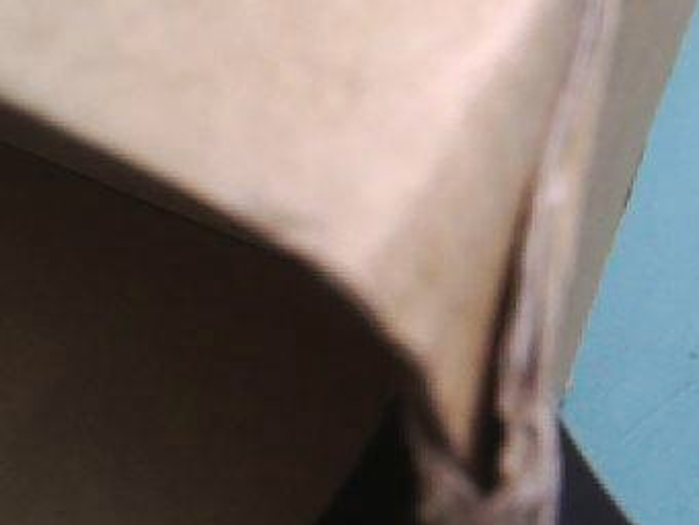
true distance the point at [683, 381] to the point at [679, 112] (centimeters): 9
the point at [679, 112] or the point at [393, 497] farther away: point at [679, 112]
distance camera to the point at [665, 118] (centimeters): 30
Euclidean distance the point at [636, 157] to the point at [632, 188] (centimeters): 1
